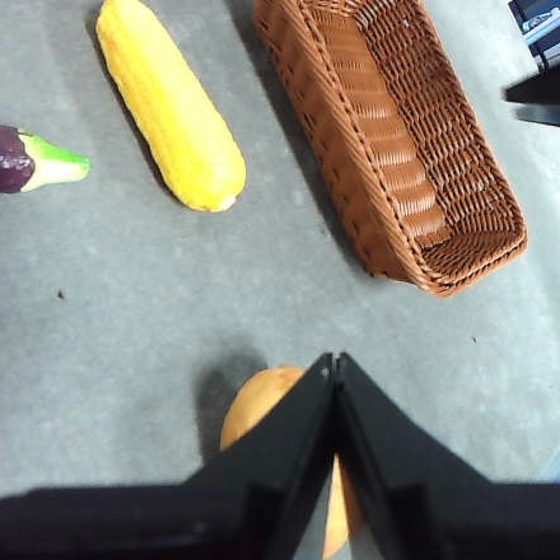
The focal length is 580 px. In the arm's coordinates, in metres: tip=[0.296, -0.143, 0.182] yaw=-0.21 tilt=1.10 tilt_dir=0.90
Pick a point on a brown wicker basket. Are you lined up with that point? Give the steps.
Brown wicker basket: at (421, 194)
Spot straight below the gripper: (63, 490)
Error right in the image: about 0.239 m
Error up in the image: about 0.272 m
Image right, in the arm's axes = (cos(yaw), sin(yaw)) = (cos(-0.21), sin(-0.21)) = (0.978, -0.208)
Image up, in the arm's axes = (-sin(yaw), cos(yaw)) = (0.208, 0.978)
Move = error right * image right + error up * image up = 0.239 * (0.978, -0.208) + 0.272 * (0.208, 0.978) = (0.290, 0.216) m
New position = tip + move = (0.296, -0.143) + (0.290, 0.216) = (0.586, 0.073) m
Length of the move = sqrt(0.290^2 + 0.216^2) = 0.362 m
Lined up (within 0.02 m)? 0.362 >= 0.02, so no
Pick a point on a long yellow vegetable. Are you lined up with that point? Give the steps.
Long yellow vegetable: at (195, 152)
Spot straight below the gripper: (63, 490)
Error right in the image: about 0.014 m
Error up in the image: about 0.166 m
Image right, in the arm's axes = (cos(yaw), sin(yaw)) = (cos(-0.21), sin(-0.21)) = (0.978, -0.208)
Image up, in the arm's axes = (-sin(yaw), cos(yaw)) = (0.208, 0.978)
Move = error right * image right + error up * image up = 0.014 * (0.978, -0.208) + 0.166 * (0.208, 0.978) = (0.048, 0.159) m
New position = tip + move = (0.296, -0.143) + (0.048, 0.159) = (0.344, 0.016) m
Length of the move = sqrt(0.048^2 + 0.159^2) = 0.166 m
Lined up (within 0.02 m)? 0.166 >= 0.02, so no
